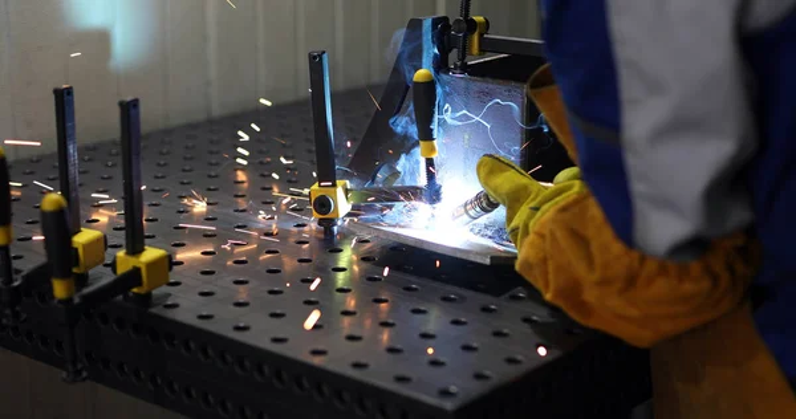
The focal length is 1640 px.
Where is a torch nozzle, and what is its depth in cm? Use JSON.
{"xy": [474, 208], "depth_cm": 232.3}
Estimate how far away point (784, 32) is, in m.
1.686
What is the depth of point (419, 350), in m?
1.954
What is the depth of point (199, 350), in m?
2.015
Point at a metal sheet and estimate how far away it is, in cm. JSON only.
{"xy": [442, 243], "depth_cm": 220.1}
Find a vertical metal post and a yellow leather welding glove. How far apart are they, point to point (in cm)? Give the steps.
Vertical metal post: pixel (132, 175), depth ≈ 204.2 cm
Yellow leather welding glove: pixel (602, 257), depth ≈ 188.4 cm
Difference in the image plane ≈ 57.5 cm
Depth difference = 204.2 − 188.4 = 15.8 cm
Total distance = √(difference in the image plane² + depth difference²) = √(57.5² + 15.8²) = 59.6 cm
